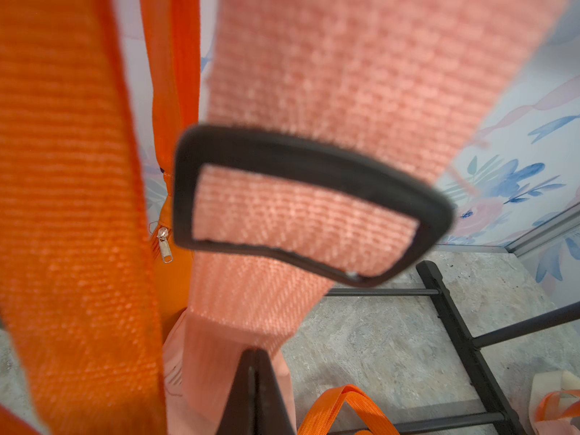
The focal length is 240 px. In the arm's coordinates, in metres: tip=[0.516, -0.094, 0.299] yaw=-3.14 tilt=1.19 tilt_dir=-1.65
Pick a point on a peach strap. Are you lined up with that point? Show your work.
Peach strap: pixel (326, 75)
Spot straight below the gripper: (210, 417)
Error right in the image ≈ -0.005 m (measured parallel to the ground, though from here the point appears right of the landing spot)
Error up in the image ≈ 0.025 m
Image right, in the arm's axes = (cos(yaw), sin(yaw)) = (cos(-3.14), sin(-3.14)) = (-1.000, -0.002)
Image up, in the arm's axes = (-sin(yaw), cos(yaw)) = (0.002, -1.000)
Move = error right × image right + error up × image up = -0.005 × (-1.000, -0.002) + 0.025 × (0.002, -1.000) = (0.005, -0.025) m
New position = tip + move = (0.516, -0.094) + (0.005, -0.025) = (0.521, -0.119) m
Length of the move = √(0.005² + (-0.025)²) = 0.025 m
Lined up (within 0.02 m)? 0.025 ≥ 0.02, so no
